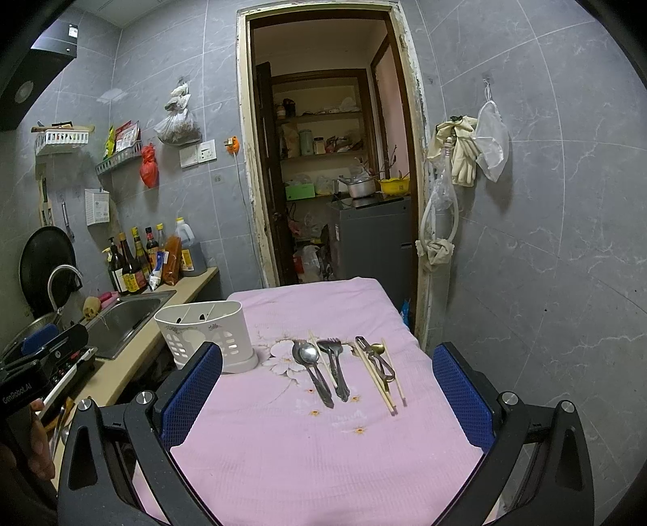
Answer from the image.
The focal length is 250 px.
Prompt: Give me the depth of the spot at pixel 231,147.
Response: roughly 0.848 m

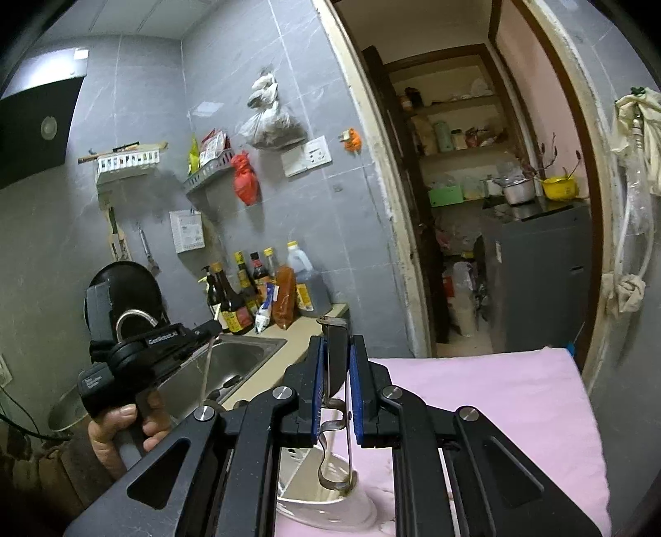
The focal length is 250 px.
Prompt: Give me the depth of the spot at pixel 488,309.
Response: roughly 1.460 m

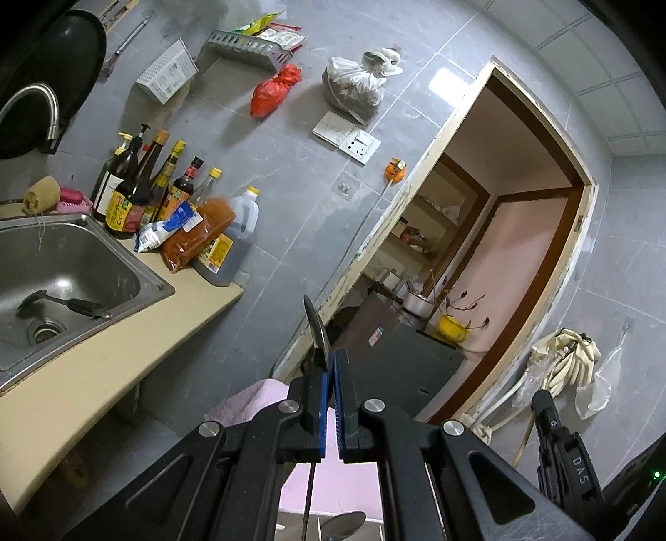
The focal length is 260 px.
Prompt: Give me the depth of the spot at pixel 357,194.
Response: roughly 0.646 m

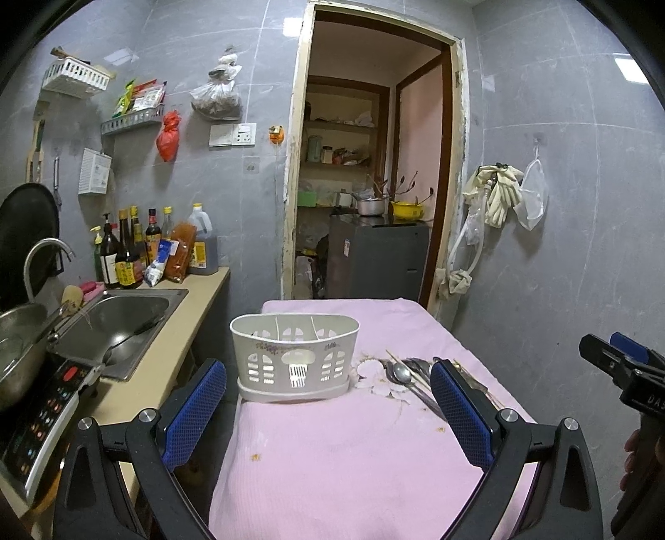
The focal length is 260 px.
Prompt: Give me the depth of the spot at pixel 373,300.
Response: roughly 0.754 m

